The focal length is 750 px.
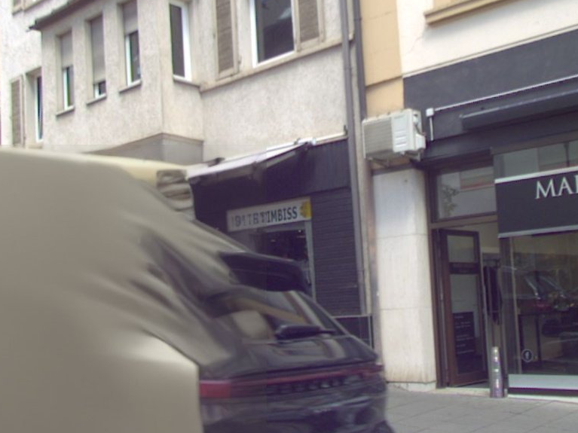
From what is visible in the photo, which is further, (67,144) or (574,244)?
(574,244)

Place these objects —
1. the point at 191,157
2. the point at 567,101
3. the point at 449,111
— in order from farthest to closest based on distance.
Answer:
1. the point at 191,157
2. the point at 449,111
3. the point at 567,101

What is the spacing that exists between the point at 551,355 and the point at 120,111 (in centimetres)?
852

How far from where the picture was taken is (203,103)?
41.5 feet

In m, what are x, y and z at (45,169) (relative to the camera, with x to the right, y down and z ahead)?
(-4.54, -0.85, 14.05)

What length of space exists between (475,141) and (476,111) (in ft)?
1.41

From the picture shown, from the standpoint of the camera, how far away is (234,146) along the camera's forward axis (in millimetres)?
12076

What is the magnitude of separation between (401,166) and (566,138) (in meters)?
2.18

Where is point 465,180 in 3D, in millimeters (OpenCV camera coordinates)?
(2385, -470, 10200)

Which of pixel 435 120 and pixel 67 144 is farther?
pixel 67 144

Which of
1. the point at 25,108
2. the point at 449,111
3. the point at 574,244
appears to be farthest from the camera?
the point at 25,108

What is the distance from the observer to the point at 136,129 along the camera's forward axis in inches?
486

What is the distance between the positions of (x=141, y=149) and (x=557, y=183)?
663 centimetres

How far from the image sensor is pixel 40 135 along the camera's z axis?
1643 cm

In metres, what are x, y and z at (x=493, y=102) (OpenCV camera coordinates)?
(2.50, -1.35, 9.28)

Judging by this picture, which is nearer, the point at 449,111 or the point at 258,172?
the point at 449,111

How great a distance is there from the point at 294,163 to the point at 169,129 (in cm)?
226

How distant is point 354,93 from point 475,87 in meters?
1.82

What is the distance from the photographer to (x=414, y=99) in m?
10.1

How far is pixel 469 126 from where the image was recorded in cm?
930

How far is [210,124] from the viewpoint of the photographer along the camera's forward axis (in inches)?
492

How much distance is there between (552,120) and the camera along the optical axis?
885 centimetres

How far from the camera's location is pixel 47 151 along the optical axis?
51.6 ft
